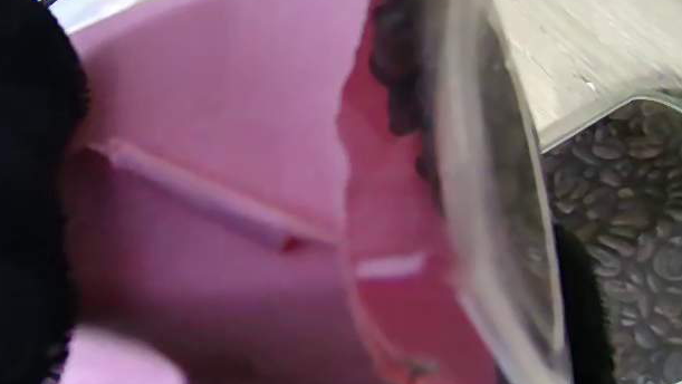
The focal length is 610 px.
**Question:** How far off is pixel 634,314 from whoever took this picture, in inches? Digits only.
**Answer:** 8.3

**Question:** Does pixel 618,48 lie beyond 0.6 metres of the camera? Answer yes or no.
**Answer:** No

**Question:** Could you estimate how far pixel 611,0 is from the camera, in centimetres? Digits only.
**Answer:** 25.4

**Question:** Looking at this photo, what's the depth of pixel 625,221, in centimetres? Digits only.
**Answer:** 21.5

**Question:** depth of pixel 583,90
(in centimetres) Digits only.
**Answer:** 32.6

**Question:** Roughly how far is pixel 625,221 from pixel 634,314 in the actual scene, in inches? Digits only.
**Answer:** 1.2

